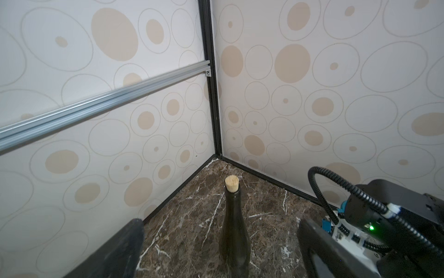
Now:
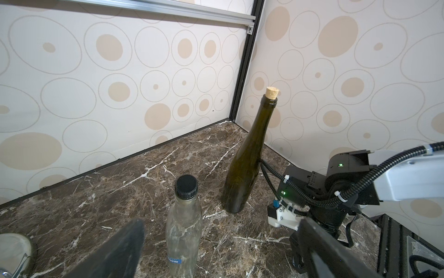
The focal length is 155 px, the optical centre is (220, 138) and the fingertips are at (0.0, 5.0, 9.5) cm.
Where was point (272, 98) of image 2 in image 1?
[234, 191]
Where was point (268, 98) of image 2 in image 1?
[230, 192]
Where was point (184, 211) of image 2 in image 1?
out of view
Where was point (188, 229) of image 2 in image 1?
out of view
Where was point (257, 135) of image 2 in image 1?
[232, 223]
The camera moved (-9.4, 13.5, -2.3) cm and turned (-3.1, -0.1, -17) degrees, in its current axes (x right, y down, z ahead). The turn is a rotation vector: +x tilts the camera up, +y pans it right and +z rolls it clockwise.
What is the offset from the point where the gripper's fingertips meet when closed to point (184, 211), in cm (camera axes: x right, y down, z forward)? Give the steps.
In image 1: out of view, so can't triangulate
Estimated depth ≈ 20.3 cm
Right of the camera ≈ -4.6 cm
Down from the camera ≈ 9.0 cm
From the fingertips = (right, down, depth) − fingertips = (-4.6, 9.0, 20.3) − (0.0, 5.0, 9.5) = (-4.6, 4.0, 10.8) cm
Between the fingers? no
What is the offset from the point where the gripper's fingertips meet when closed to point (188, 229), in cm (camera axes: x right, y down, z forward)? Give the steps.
In image 1: out of view, so can't triangulate
Estimated depth ≈ 22.3 cm
Right of the camera ≈ -4.6 cm
Down from the camera ≈ 12.3 cm
From the fingertips = (right, down, depth) − fingertips = (-4.6, 12.3, 22.3) − (0.0, 5.0, 9.5) = (-4.6, 7.3, 12.8) cm
Between the fingers? no
